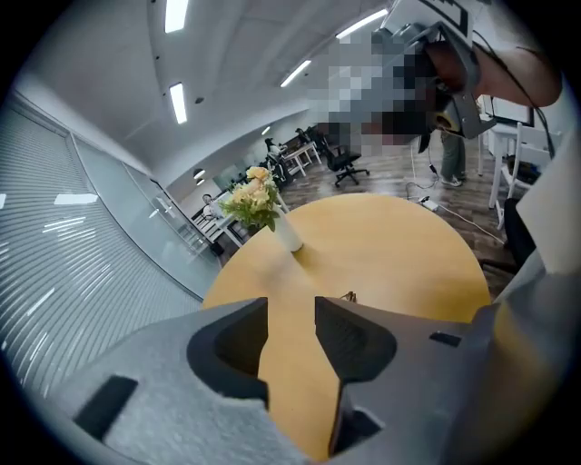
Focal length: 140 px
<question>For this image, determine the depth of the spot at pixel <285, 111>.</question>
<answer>The spot at pixel <285, 111> sits about 396 cm away.</answer>
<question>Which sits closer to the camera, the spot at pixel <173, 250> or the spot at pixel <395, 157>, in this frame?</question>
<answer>The spot at pixel <173, 250> is nearer.</answer>
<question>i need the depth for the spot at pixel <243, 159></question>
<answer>The depth is 439 cm.</answer>
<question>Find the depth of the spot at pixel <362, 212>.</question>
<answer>Its depth is about 49 cm.</answer>
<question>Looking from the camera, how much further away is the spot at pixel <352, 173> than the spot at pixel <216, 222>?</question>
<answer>by 63 cm</answer>
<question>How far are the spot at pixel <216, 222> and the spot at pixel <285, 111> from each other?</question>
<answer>It comes to 475 cm.</answer>
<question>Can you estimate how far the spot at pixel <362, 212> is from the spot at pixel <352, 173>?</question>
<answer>Around 257 cm, point to point.</answer>
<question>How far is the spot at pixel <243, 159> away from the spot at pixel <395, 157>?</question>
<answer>approx 450 cm</answer>
